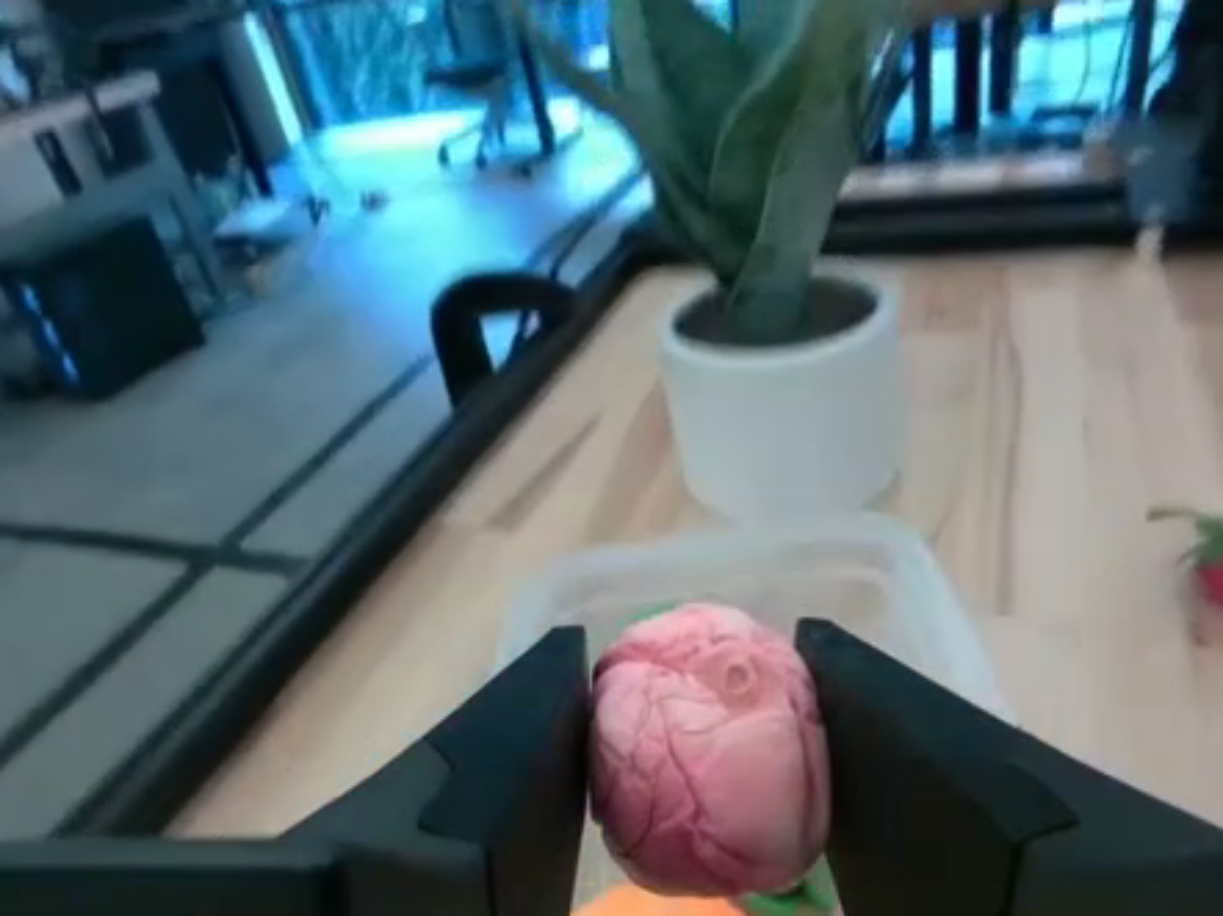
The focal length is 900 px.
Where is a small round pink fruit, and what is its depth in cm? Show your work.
Pixel: (709, 745)
Endpoints: (709, 604), (709, 895)
Size in the image = 895 - 604 = 291 px
Real size ≈ 3.0 cm
Distance = focal length · real size / size in the image = 900 · 3.0 / 291 = 9.3 cm
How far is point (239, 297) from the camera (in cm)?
355.0
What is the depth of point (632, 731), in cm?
8.8
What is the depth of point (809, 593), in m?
0.27
